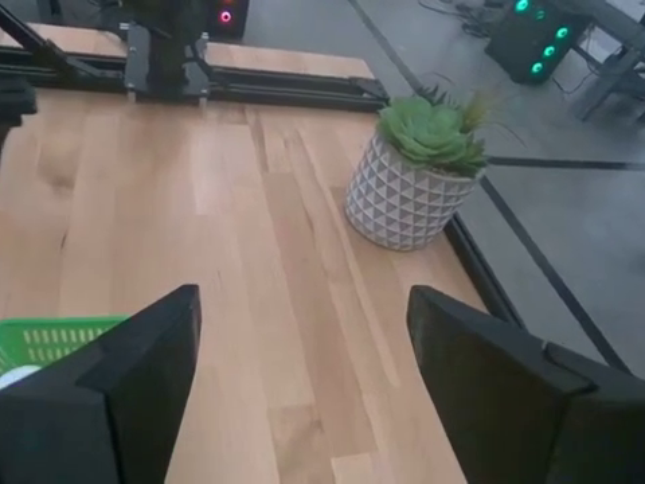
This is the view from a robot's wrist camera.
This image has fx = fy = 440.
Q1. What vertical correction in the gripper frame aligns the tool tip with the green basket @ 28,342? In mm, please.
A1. For the arm to point straight at the green basket @ 28,342, its up/down shift in the gripper's frame is 141 millimetres down.

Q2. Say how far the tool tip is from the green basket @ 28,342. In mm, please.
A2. The green basket @ 28,342 is located 315 millimetres from the end effector's fingertips.

